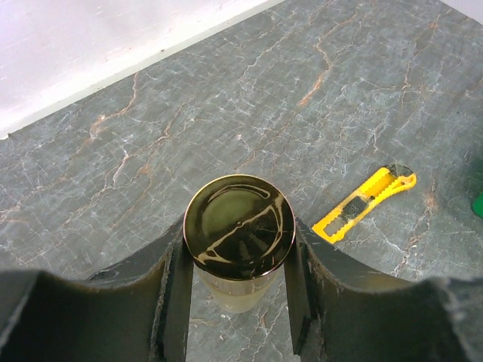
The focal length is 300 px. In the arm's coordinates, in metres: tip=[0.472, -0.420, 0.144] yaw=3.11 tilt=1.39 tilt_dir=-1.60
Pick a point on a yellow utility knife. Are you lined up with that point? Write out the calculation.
Yellow utility knife: at (393, 179)
Spot straight below the gripper: (241, 220)
Error right in the image ≈ 0.142 m
Error up in the image ≈ 0.087 m
Image right, in the arm's axes = (cos(yaw), sin(yaw)) = (cos(3.11), sin(3.11)) = (-1.000, 0.032)
Image up, in the arm's axes = (-sin(yaw), cos(yaw)) = (-0.032, -1.000)
Move = error right * image right + error up * image up = 0.142 * (-1.000, 0.032) + 0.087 * (-0.032, -1.000) = (-0.145, -0.082) m
Target = tip + move = (0.472, -0.420) + (-0.145, -0.082) = (0.327, -0.502) m
Length of the move = sqrt((-0.145)^2 + (-0.082)^2) = 0.167 m
Lined up (within 0.02 m)? 0.167 >= 0.02, so no
